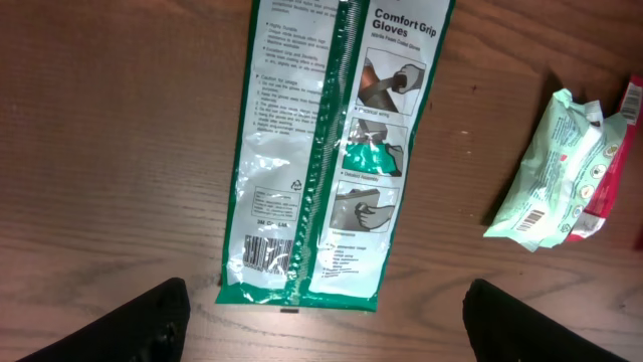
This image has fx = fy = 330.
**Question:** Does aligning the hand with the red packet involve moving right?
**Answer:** Yes

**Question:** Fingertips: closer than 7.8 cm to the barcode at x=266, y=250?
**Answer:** No

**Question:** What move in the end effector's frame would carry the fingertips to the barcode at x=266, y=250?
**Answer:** Left: 4.4 cm, then down: 8.8 cm, then forward: 13.3 cm

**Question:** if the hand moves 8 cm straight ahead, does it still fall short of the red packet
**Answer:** Yes

